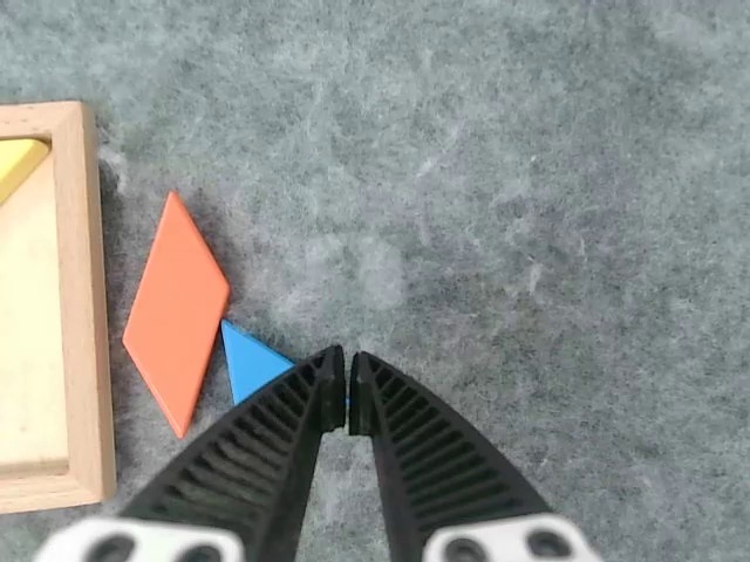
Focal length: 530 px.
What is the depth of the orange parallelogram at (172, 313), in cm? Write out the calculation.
Physical size ≈ 2.6 cm
Opposite edges: (134, 302), (218, 328)
Apparent size = sqrt((218 - 134)^2 + (328 - 302)^2) = 88 px
Depth = focal length * physical size / apparent size = 530 * 2.6 / 88 = 15.7 cm
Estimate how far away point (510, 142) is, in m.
0.180
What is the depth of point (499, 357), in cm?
17.5
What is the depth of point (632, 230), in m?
0.181
